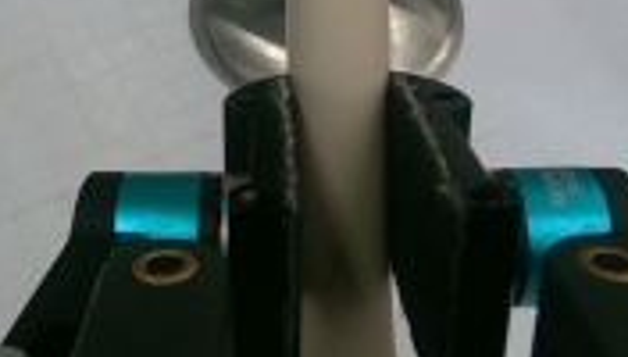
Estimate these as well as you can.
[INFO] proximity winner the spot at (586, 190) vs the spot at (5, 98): spot at (586, 190)
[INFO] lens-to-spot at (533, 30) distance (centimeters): 42.3
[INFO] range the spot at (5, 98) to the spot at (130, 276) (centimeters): 34.7
